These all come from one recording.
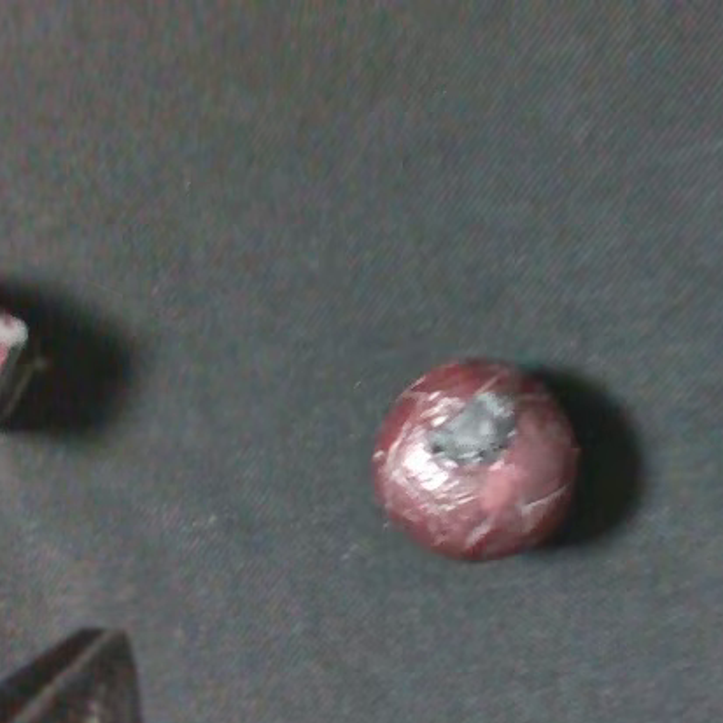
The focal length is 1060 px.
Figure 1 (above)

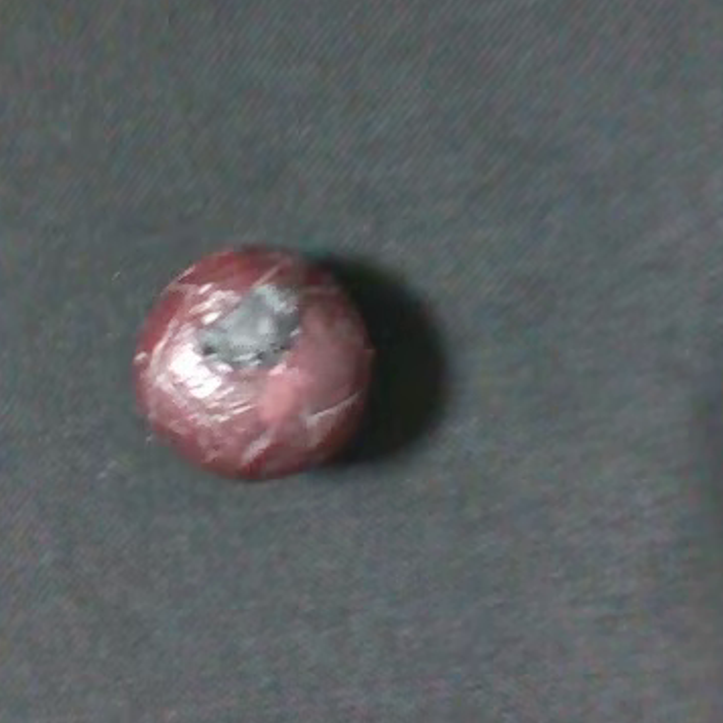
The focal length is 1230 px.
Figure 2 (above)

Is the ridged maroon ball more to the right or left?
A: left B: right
A
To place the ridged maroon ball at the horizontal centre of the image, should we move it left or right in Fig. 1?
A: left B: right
A
